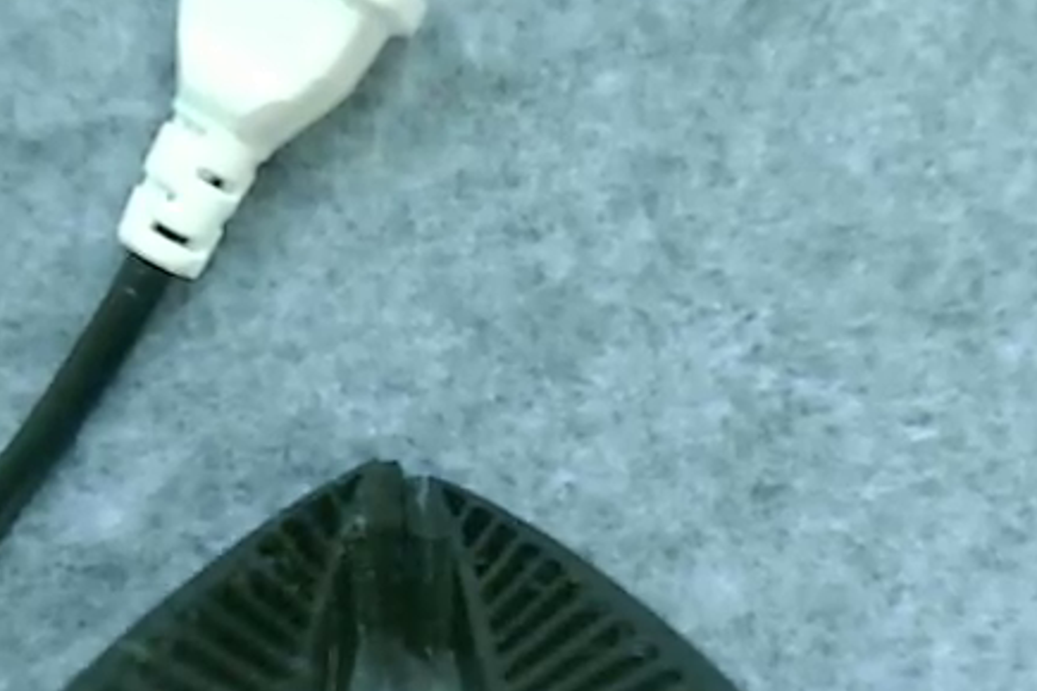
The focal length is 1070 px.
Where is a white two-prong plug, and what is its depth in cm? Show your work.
Location: (287, 8)
Edges: (180, 10), (375, 56)
Apparent size = sqrt((375 - 180)^2 + (56 - 10)^2) = 200 px
Real size ≈ 2.0 cm
Depth = focal length * real size / apparent size = 1070 * 2.0 / 200 = 10.7 cm
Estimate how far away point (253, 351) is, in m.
0.12
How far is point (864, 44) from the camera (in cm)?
12.3
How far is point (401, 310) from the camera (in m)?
0.12
